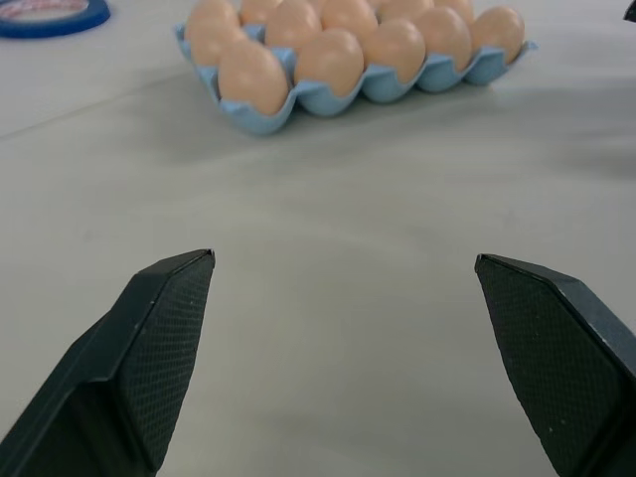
### What's the grasp width for the egg seen at (x=252, y=79)?
[a] 2.6 centimeters
[b] 4.1 centimeters
b

### Find the depth of the egg seen at (x=252, y=79).
[a] 31.8 centimeters
[b] 21.2 centimeters
b

